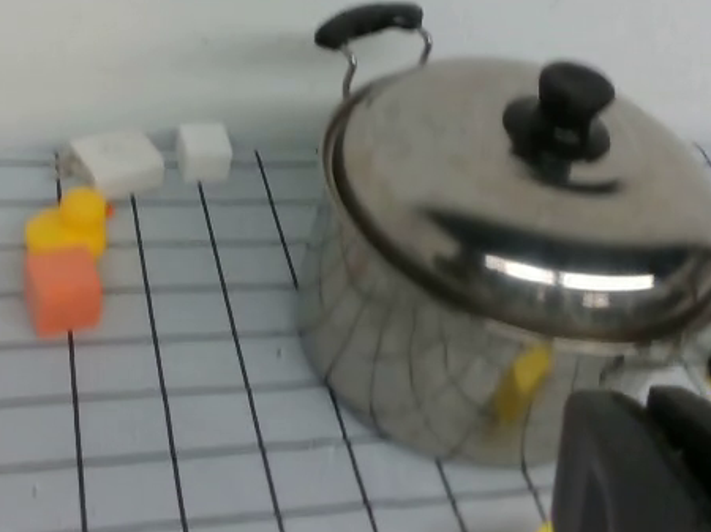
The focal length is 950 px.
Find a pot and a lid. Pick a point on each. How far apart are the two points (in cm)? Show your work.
Pot: pixel (525, 245), depth ≈ 44.0 cm
Lid: pixel (517, 188), depth ≈ 46.2 cm
Difference in the image plane ≈ 2.7 cm
Depth difference = 46.2 − 44.0 = 2.2 cm
Straight-line distance = √(difference in the image plane² + depth difference²) = √(2.7² + 2.2²) = 3.5 cm
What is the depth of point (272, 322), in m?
0.591
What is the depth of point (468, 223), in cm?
45.1
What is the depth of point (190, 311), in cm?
58.6
